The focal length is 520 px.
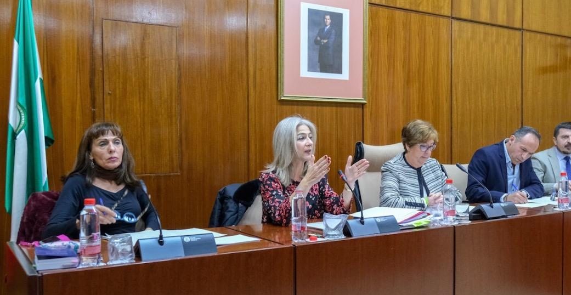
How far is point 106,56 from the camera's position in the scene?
2.95 meters

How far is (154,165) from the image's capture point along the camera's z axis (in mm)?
3101

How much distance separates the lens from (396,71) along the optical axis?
409cm

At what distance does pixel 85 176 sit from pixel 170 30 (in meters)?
1.27

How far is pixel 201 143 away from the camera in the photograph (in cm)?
326

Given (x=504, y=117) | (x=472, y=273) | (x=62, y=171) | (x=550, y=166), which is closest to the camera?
(x=472, y=273)

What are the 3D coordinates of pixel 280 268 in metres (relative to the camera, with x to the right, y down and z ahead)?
(-0.01, 0.37, 1.60)

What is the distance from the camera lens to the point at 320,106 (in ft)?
12.3

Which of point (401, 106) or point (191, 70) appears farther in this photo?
point (401, 106)

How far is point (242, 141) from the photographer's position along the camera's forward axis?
3.42 metres

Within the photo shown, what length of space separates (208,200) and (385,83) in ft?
5.55

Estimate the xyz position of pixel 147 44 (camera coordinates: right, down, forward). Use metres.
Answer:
(-0.81, -0.60, 3.07)

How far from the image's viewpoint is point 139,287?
54.4 inches

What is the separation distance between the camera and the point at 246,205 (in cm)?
253

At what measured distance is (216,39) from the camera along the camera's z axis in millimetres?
3298

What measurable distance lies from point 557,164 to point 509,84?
1.42 meters

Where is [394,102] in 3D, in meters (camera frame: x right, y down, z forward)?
(0.86, -0.35, 4.09)

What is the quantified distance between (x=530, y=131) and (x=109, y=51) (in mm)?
2499

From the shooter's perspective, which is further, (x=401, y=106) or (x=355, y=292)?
(x=401, y=106)

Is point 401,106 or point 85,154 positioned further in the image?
point 401,106

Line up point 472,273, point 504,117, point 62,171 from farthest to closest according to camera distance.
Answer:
1. point 504,117
2. point 62,171
3. point 472,273

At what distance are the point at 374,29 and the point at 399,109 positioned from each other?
660 mm

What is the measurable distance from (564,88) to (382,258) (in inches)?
171
